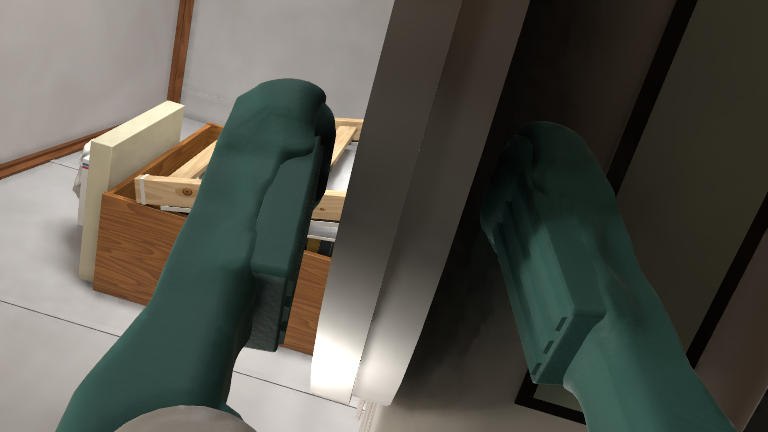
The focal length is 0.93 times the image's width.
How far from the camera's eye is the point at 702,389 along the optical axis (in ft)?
0.284

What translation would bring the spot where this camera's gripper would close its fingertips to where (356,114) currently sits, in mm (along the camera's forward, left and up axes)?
(3363, 139, 486)

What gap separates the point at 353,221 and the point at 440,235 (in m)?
0.012

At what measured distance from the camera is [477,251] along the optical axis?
144 millimetres

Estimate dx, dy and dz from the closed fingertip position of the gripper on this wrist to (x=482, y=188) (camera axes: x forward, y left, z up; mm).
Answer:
(19, -15, -4)

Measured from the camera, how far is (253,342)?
9.5 cm

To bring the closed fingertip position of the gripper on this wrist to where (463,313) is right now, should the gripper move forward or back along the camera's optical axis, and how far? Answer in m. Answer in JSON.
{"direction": "forward", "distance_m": 0.026}

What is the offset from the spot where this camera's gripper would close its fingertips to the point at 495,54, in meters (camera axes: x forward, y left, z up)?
(-0.032, -0.009, 0.011)

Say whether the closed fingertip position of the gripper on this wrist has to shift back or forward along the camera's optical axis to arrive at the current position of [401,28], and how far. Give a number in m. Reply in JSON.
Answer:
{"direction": "back", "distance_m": 0.034}

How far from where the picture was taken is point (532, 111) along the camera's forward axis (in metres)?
0.131

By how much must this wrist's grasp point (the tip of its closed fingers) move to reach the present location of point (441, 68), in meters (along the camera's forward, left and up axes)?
(-0.033, -0.003, 0.009)

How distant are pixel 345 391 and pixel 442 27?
74 mm

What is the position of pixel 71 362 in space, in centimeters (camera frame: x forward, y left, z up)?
(179.6, 78.6, -36.8)

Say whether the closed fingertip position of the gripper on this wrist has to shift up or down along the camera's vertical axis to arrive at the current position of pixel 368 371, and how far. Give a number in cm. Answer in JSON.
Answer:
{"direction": "down", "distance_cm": 3.7}

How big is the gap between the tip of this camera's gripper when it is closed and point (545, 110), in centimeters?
2.7

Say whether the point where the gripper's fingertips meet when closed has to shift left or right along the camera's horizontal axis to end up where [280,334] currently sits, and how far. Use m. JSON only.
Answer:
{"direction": "left", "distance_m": 0.018}

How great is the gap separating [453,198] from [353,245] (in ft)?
0.052

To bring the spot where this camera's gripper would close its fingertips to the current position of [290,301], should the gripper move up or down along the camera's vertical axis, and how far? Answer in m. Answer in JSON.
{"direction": "down", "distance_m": 0.021}

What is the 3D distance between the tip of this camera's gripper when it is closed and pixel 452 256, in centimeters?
3.4

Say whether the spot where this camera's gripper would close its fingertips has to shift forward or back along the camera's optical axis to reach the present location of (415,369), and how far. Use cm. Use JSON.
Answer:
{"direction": "forward", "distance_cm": 3.9}
